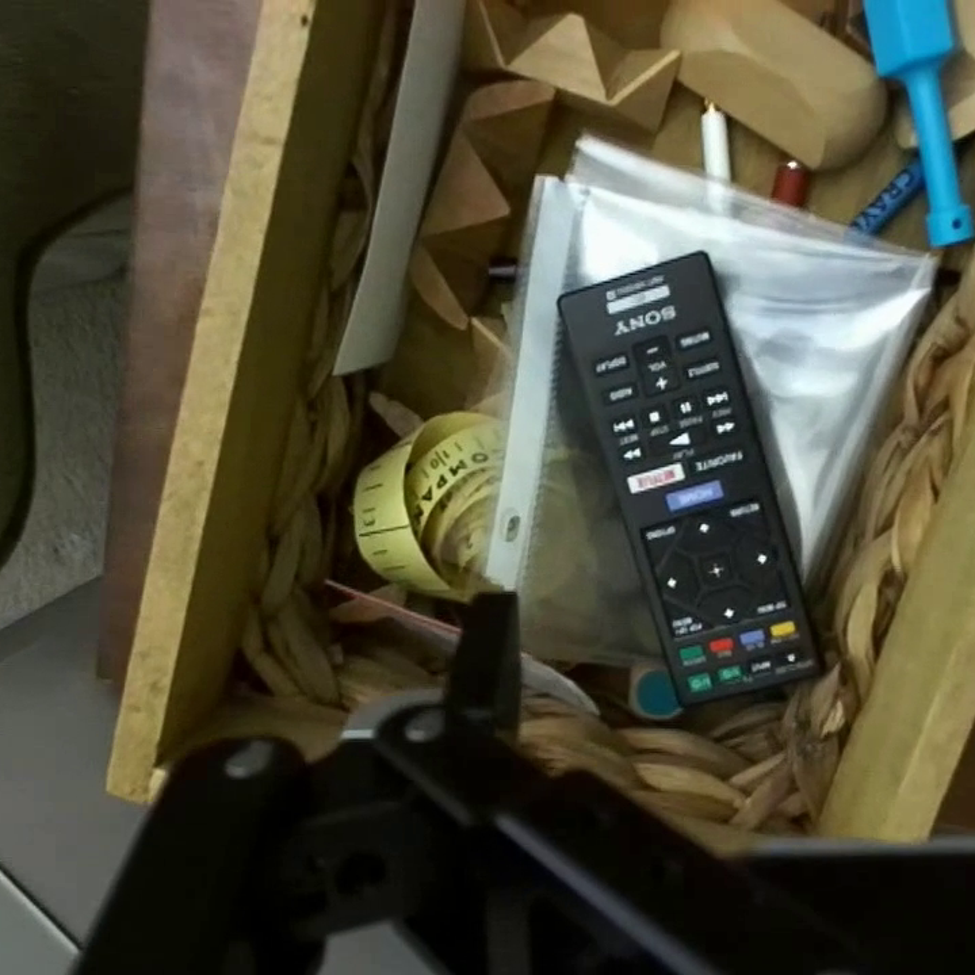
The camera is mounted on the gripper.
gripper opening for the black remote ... 4.3 centimetres
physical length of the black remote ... 12.7 centimetres
